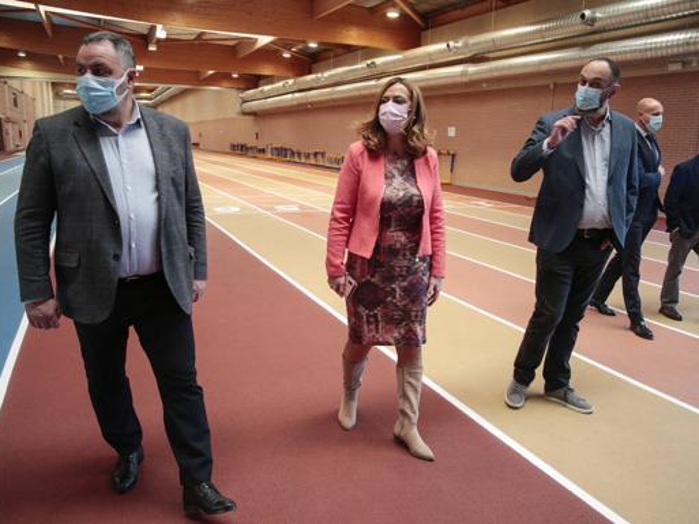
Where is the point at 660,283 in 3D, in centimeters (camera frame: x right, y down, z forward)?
(395, 28, 690)

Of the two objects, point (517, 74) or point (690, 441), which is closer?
point (690, 441)

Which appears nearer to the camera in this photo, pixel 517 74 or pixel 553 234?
pixel 553 234

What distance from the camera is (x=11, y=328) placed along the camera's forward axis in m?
4.78

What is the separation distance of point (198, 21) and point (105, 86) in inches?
534

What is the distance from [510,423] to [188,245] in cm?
222

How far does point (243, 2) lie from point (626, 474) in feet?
48.5

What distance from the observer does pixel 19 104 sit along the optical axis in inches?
1652

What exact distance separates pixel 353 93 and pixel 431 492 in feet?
68.1

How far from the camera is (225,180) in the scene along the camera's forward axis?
63.9 feet

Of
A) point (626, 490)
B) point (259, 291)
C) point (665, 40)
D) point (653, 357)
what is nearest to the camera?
point (626, 490)

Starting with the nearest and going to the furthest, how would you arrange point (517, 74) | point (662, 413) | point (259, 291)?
point (662, 413) < point (259, 291) < point (517, 74)

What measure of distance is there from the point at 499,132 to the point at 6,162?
21478 millimetres

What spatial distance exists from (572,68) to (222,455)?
1262 centimetres

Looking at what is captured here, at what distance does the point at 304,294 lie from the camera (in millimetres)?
5973

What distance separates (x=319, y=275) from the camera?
266 inches

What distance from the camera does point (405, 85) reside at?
2760 millimetres

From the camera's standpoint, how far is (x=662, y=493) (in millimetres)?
2721

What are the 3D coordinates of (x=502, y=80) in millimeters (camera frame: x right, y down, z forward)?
(4459, -5290, 15924)

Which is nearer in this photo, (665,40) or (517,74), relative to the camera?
(665,40)

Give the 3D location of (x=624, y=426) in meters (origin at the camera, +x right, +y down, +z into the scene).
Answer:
(1.71, 1.02, 3.37)

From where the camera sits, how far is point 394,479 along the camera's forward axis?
9.12 ft

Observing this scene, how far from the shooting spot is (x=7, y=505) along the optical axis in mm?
2556
